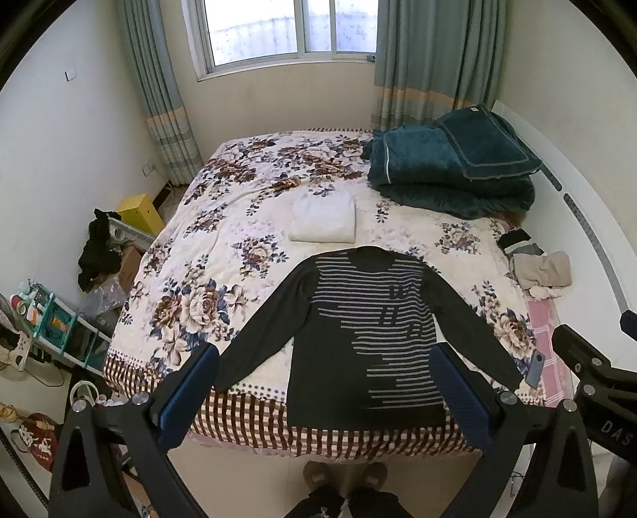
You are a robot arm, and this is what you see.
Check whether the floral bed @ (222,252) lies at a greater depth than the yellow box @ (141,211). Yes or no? no
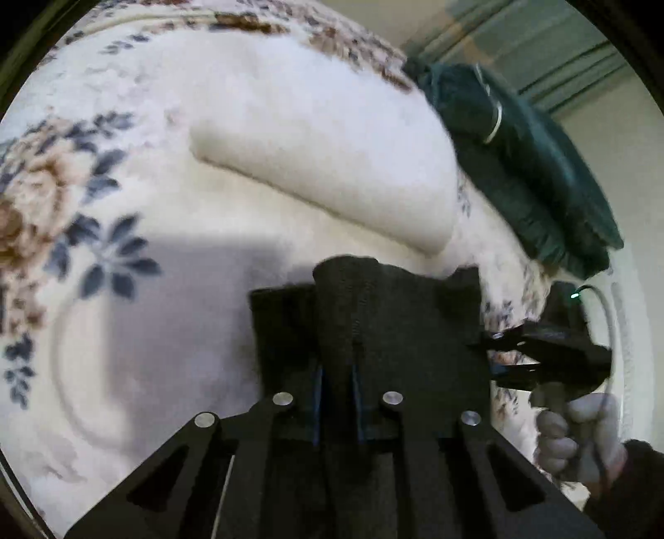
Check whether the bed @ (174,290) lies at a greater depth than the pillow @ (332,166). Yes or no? no
